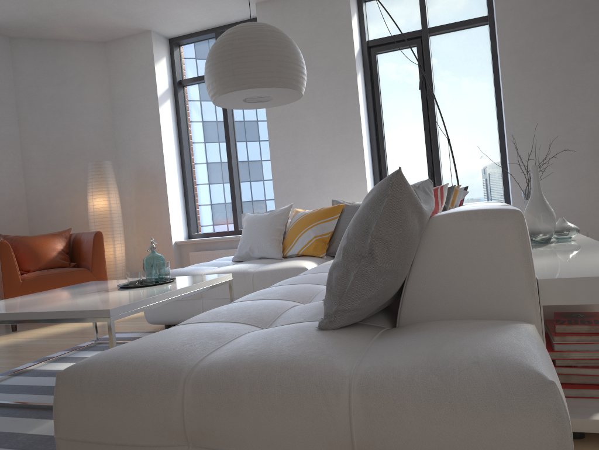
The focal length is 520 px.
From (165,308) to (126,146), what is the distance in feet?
9.58

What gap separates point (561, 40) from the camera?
176 inches

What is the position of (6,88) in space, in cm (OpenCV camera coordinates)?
(-316, -146, 558)

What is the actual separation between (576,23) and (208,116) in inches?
153

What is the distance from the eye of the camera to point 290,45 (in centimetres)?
289

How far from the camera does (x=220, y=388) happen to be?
121cm

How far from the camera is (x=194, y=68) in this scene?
20.4 feet

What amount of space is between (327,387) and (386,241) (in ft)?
1.44

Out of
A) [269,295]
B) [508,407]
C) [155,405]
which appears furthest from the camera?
[269,295]

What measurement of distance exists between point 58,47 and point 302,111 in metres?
2.94

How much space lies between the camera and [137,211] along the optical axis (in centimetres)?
605

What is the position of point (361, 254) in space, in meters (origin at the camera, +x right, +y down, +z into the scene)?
(0.17, 0.08, 1.42)

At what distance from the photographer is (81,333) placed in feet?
13.3

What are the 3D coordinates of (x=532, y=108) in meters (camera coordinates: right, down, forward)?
(2.05, -1.02, 4.56)

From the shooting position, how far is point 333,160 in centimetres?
521

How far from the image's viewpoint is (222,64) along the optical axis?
2817mm

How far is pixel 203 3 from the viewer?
5293mm

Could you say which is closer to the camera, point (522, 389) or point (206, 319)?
point (522, 389)

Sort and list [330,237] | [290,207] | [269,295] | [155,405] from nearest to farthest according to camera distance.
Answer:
[155,405] → [269,295] → [330,237] → [290,207]

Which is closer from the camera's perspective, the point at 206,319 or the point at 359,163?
the point at 206,319

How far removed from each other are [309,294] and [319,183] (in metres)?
3.15

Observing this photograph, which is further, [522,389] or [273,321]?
[273,321]

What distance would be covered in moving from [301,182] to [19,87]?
3302 mm
